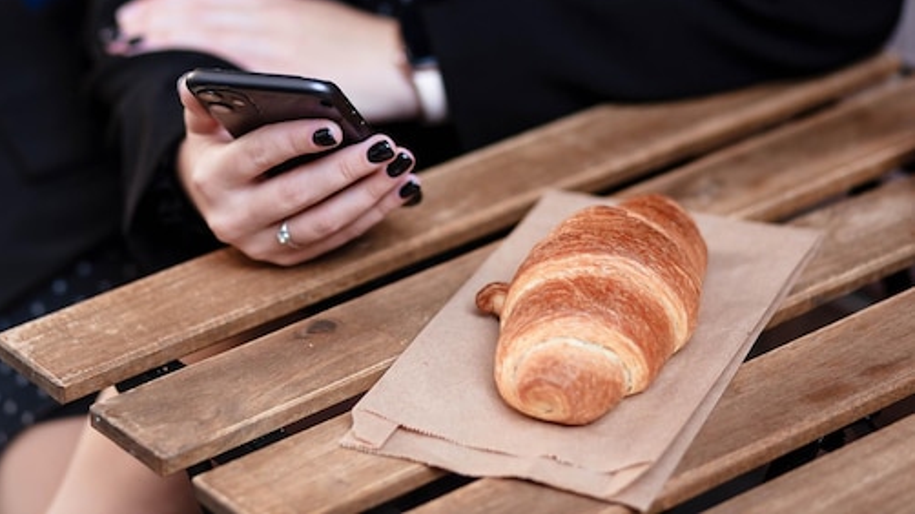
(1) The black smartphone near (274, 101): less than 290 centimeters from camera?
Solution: Yes.
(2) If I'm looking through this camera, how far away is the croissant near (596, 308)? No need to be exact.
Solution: 140 centimeters.
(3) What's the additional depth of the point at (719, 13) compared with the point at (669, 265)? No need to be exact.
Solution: 33 centimeters.
